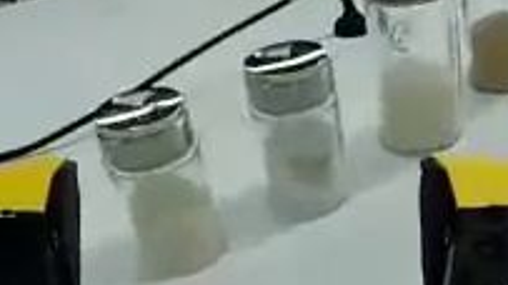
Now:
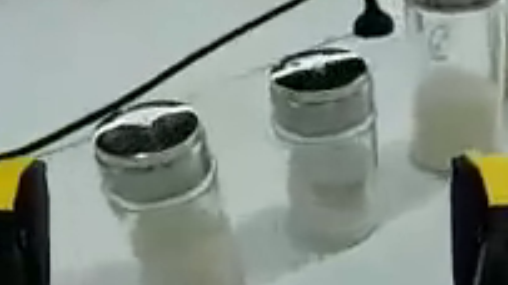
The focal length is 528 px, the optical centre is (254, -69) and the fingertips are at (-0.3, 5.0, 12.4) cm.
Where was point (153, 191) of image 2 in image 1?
[145, 160]
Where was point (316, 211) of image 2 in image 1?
[291, 186]
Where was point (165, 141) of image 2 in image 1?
[154, 116]
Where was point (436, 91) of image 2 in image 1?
[400, 79]
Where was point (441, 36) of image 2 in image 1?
[402, 30]
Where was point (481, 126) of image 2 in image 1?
[441, 108]
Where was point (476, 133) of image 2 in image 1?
[437, 115]
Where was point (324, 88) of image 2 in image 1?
[288, 71]
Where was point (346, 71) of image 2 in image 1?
[307, 55]
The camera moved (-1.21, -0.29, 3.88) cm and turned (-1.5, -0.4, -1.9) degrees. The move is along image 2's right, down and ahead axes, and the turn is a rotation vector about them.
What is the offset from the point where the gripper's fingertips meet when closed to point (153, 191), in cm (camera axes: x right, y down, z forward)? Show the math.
In image 1: (145, 160)
Lens distortion: too large to triangulate
Estimated depth ~ 17.1 cm
Right of the camera ~ -3.6 cm
Down from the camera ~ 9.4 cm
Offset = (right, down, depth) - fingertips = (-3.6, 9.4, 17.1) - (-0.3, 5.0, 12.4) = (-3.3, 4.4, 4.7) cm
Is that point where the fingertips would close? no
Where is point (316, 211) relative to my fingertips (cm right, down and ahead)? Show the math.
In image 1: (291, 186)
Lens distortion: too large to triangulate
Estimated depth ~ 21.1 cm
Right of the camera ~ 2.8 cm
Down from the camera ~ 12.5 cm
Offset = (right, down, depth) - fingertips = (2.8, 12.5, 21.1) - (-0.3, 5.0, 12.4) = (3.1, 7.5, 8.7) cm
Is that point where the fingertips would close? no
